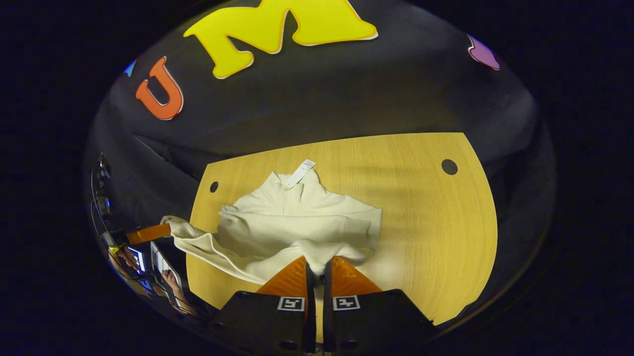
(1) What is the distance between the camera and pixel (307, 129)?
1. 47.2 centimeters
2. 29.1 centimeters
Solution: 1.
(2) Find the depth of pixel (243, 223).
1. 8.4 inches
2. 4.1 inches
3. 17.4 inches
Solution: 3.
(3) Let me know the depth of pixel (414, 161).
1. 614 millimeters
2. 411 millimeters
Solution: 2.
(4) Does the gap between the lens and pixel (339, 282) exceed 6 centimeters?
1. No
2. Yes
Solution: 2.
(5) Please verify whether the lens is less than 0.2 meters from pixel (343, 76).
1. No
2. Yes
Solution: 1.
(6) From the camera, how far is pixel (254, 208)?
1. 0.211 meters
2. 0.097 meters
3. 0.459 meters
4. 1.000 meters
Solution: 3.
